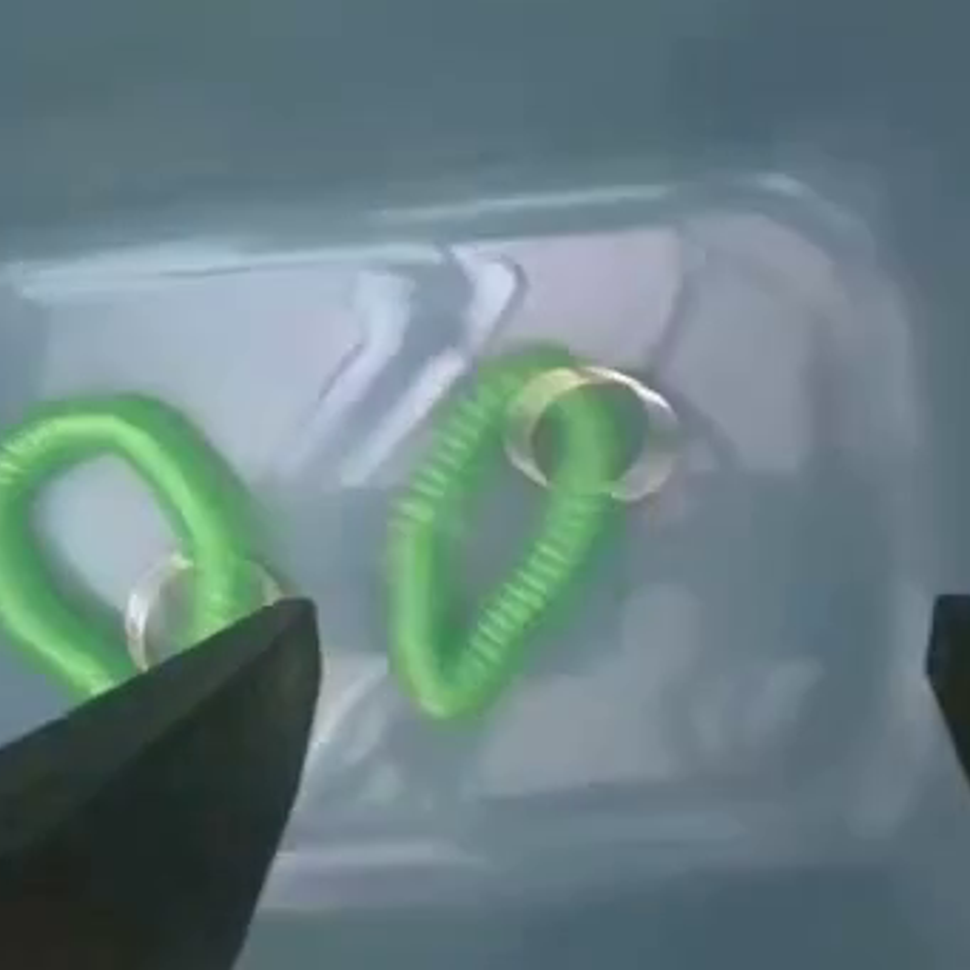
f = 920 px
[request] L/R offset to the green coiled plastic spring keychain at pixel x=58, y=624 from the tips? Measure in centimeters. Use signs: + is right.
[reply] -8.7
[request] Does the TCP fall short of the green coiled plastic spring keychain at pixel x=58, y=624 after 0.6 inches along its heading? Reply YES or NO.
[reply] YES
